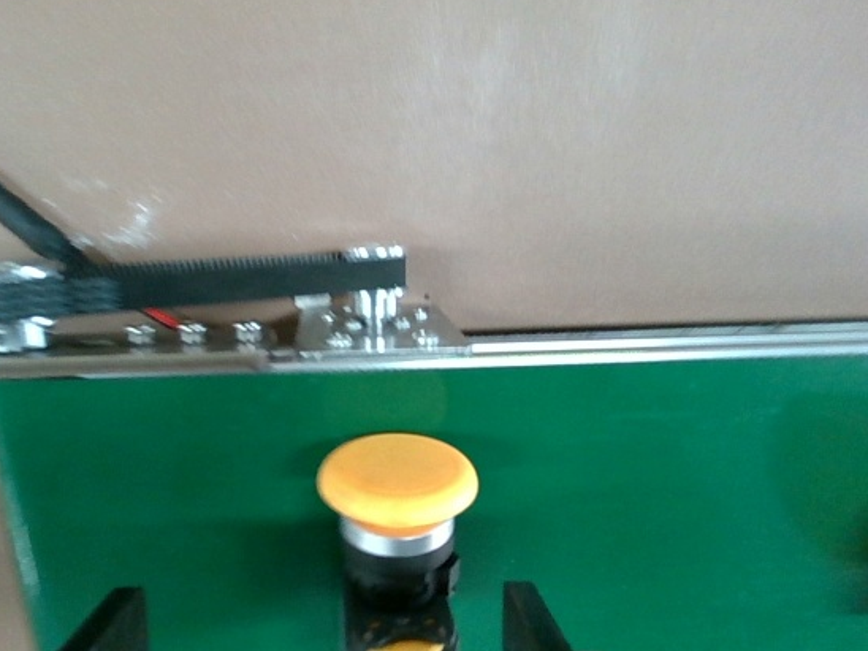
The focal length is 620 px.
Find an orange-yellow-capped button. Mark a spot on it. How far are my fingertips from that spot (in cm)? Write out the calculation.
Where the fingertips would meet: at (327, 598), depth ≈ 16.4 cm
Orange-yellow-capped button: at (401, 485), depth ≈ 16.0 cm
Forward = object depth − fingertip depth = 16.0 − 16.4 = -0.4 cm
Right of the fingertips ≈ 2.0 cm
Down from the fingertips ≈ -3.1 cm
Distance = √(forward² + right² + down²) = √((-0.4)² + 2.0² + (-3.1)²) = 3.7 cm
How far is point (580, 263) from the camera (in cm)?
23.0
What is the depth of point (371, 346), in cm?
17.2
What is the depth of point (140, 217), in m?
0.213
